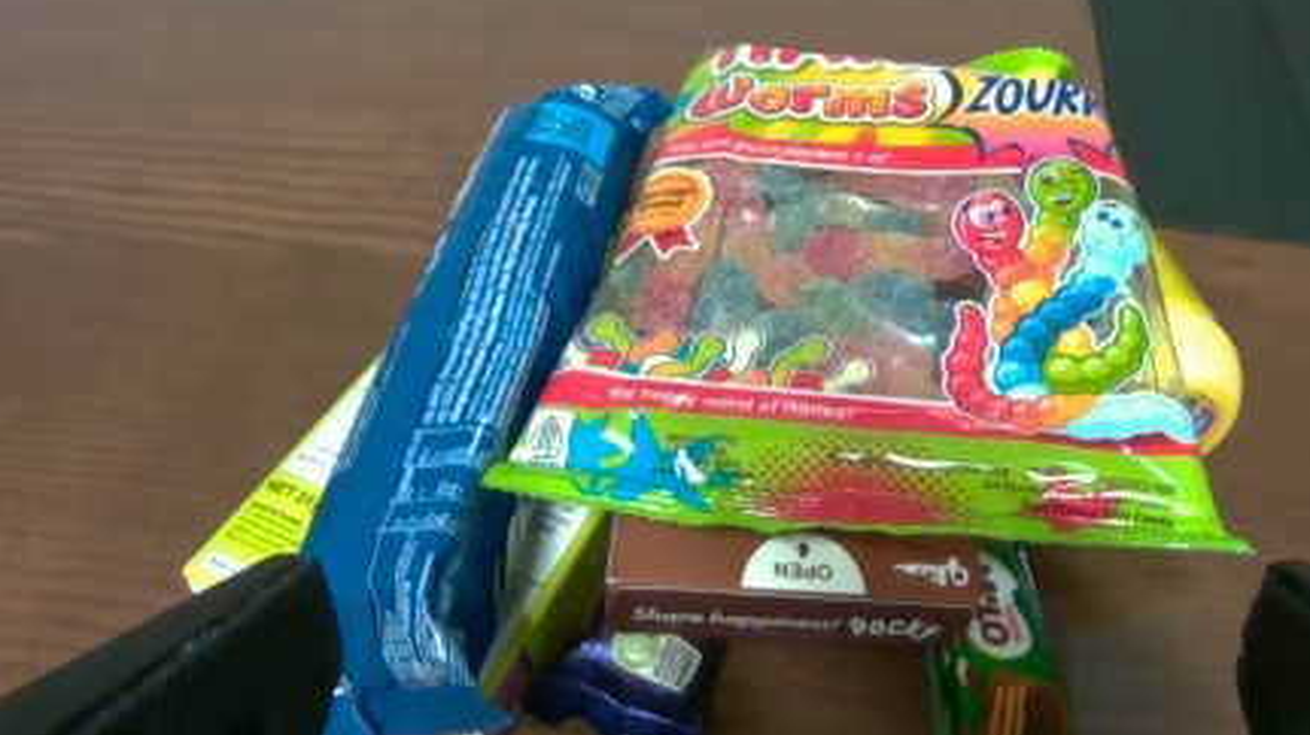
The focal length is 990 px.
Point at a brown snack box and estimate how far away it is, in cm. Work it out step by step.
Position in the image: (703, 581)
Edge pixels: (610, 573), (980, 596)
Size in the image = sqrt((980 - 610)^2 + (596 - 573)^2) = 371 px
Real size: about 7.3 cm
Distance = focal length * real size / size in the image = 990 * 7.3 / 371 = 19.5 cm
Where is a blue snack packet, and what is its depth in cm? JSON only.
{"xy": [405, 533], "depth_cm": 18.3}
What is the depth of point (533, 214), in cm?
24.4
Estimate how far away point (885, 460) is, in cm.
19.1
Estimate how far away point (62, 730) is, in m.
0.062
